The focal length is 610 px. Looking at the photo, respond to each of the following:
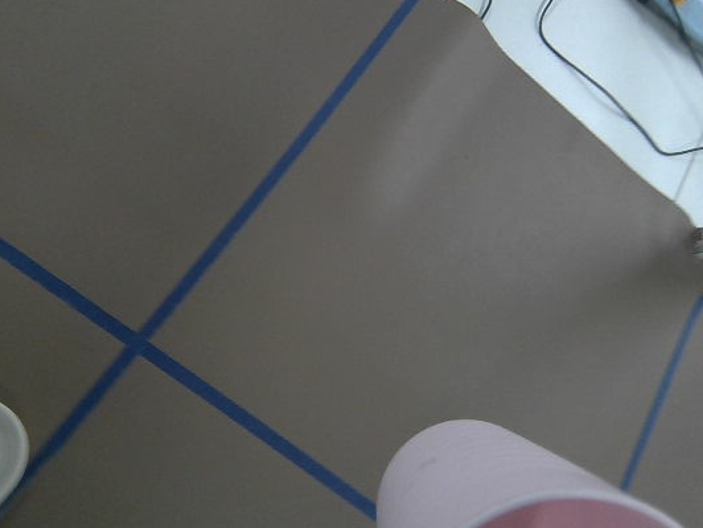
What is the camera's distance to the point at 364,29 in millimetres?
523

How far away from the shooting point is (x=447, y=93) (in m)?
0.541

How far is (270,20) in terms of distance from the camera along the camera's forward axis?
491 millimetres

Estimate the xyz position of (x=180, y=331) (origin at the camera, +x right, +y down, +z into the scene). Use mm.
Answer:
(-115, 45, 412)

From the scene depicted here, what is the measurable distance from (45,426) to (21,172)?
163 mm

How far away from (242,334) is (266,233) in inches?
3.00

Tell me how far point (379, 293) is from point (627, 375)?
9.76 inches

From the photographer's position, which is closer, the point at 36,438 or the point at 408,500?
the point at 408,500

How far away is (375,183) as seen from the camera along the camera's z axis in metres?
0.495

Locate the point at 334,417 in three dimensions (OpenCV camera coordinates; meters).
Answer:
(-0.012, 0.110, 0.440)

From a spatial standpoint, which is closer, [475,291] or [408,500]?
[408,500]

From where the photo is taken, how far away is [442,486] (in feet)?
0.637

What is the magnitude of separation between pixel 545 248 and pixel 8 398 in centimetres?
42.8

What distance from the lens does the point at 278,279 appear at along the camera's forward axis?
0.446 m

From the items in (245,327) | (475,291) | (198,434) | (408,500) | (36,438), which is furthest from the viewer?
(475,291)

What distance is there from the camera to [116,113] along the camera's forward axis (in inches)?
16.89

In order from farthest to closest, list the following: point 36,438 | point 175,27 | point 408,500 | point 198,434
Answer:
1. point 175,27
2. point 198,434
3. point 36,438
4. point 408,500

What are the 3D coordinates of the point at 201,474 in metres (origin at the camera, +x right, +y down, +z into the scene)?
(-0.098, 0.137, 0.397)

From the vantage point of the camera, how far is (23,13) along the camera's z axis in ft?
1.377

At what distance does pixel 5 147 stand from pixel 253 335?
20.3 centimetres

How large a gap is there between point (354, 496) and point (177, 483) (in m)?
0.124

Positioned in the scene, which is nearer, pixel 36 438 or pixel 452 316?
pixel 36 438

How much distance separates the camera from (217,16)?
1.557 feet
